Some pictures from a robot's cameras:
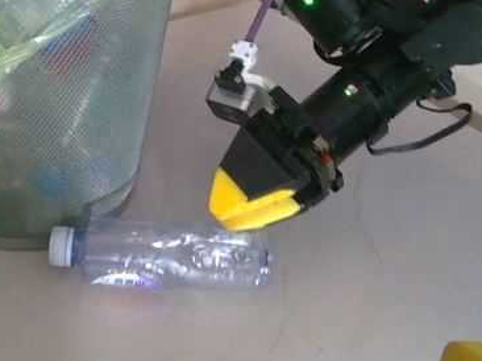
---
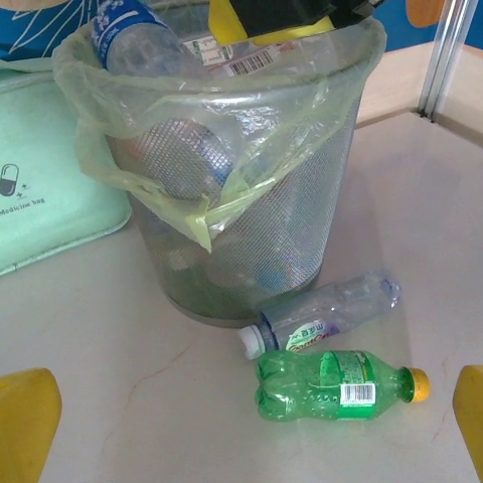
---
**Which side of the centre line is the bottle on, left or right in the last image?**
right

